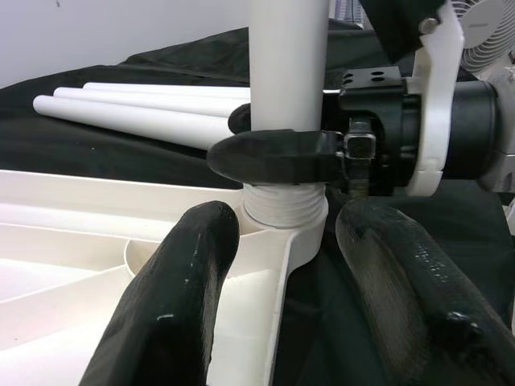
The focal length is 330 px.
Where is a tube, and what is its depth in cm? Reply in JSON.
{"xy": [194, 130], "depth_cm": 29.5}
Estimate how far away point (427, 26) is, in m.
0.116
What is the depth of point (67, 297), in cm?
17.0
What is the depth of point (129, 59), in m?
0.554
